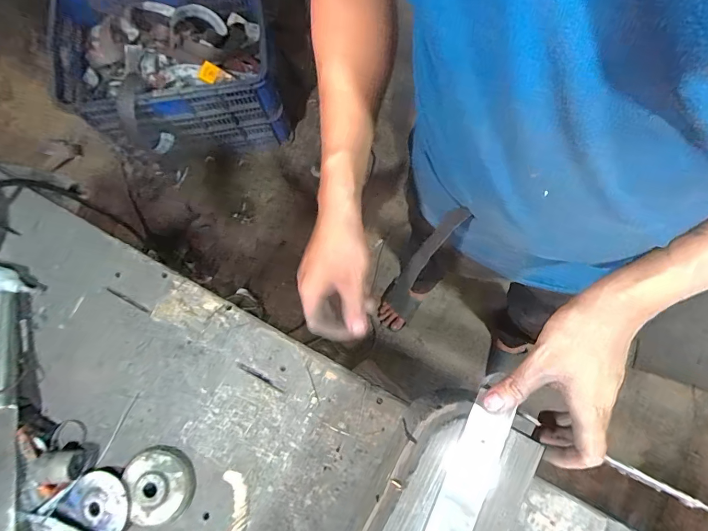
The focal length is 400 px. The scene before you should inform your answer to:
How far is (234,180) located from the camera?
150.8 centimetres

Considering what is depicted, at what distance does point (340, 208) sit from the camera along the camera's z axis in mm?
395

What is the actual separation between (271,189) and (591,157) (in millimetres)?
1368

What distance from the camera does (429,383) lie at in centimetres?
133.1

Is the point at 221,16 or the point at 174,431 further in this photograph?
the point at 221,16

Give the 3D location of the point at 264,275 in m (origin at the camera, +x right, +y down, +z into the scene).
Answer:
(-0.315, 0.035, 1.442)

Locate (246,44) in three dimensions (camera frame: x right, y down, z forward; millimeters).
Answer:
(-362, -757, 1389)

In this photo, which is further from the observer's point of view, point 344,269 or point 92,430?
point 92,430

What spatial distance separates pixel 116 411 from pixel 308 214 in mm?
1117

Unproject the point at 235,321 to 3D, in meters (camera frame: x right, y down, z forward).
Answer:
(-0.148, 0.071, 0.515)

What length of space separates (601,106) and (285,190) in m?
1.36

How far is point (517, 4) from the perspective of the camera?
0.578 feet

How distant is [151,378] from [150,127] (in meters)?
1.06

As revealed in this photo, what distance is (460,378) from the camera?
1332 mm

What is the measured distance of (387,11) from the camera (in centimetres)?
39.7

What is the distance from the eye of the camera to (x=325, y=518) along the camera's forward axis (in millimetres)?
455

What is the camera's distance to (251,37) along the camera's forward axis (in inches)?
54.73

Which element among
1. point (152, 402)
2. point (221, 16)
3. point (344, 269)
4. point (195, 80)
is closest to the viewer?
point (344, 269)

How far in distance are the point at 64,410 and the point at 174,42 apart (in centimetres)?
122.2

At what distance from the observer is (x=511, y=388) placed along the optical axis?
0.32 meters

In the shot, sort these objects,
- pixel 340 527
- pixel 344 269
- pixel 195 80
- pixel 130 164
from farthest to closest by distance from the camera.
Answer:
pixel 130 164 → pixel 195 80 → pixel 340 527 → pixel 344 269

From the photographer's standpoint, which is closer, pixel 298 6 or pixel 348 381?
pixel 348 381

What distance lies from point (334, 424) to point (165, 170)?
131.0 cm
